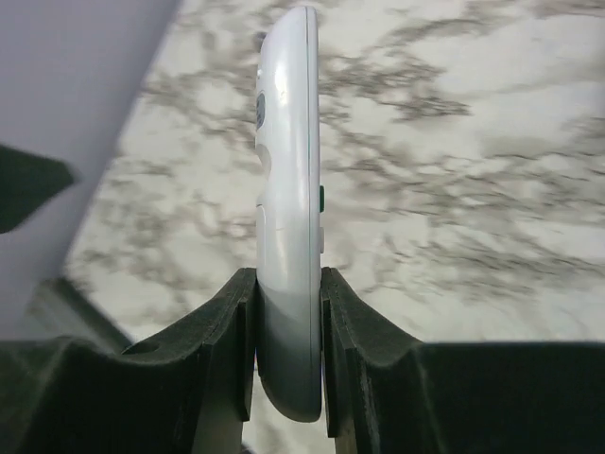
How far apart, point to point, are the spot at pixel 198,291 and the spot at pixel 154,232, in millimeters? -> 133 mm or so.
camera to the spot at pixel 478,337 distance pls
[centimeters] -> Roughly 28.7 cm from the viewpoint.
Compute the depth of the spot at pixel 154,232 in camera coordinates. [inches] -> Close to 20.7 in.
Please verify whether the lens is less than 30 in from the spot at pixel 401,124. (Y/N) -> Y
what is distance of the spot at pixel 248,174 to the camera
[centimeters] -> It's about 45.9 cm away.
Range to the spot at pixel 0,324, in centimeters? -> Somewhere near 62.1 cm.
